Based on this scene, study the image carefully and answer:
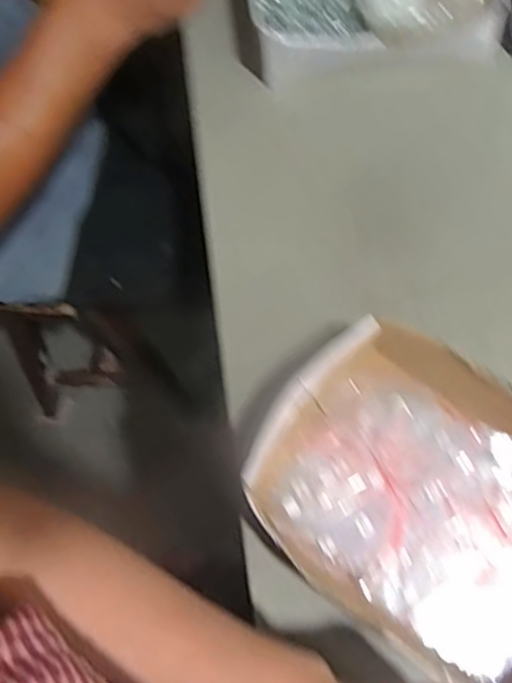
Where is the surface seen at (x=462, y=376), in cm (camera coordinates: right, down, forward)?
(15.1, 2.5, 44.6)

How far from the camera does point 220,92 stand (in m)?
0.59

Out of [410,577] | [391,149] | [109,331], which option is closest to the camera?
[410,577]

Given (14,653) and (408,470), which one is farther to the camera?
(408,470)

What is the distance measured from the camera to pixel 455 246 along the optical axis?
0.62 metres

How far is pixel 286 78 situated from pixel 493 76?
20.5 centimetres

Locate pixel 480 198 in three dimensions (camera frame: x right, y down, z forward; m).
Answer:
(0.225, -0.144, 0.607)

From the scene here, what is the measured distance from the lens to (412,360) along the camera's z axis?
0.47 metres

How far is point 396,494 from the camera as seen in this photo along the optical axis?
17.85 inches

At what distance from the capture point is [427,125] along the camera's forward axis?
24.16 inches

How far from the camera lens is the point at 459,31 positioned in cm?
55.3

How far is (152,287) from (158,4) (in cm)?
34.1

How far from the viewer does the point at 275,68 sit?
57.5 centimetres

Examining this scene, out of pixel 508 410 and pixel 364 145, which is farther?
pixel 364 145

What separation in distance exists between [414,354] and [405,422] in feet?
0.17

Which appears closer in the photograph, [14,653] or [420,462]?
[14,653]

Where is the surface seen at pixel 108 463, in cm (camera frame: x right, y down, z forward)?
(-28.5, 24.0, 131.4)

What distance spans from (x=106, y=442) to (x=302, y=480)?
923 millimetres

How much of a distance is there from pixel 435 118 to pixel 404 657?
48.3cm

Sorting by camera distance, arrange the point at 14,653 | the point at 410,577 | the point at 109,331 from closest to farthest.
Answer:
the point at 14,653 < the point at 410,577 < the point at 109,331

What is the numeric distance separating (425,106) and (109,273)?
0.40 meters

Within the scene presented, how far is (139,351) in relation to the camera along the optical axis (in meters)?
1.30

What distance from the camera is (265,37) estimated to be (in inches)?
21.82
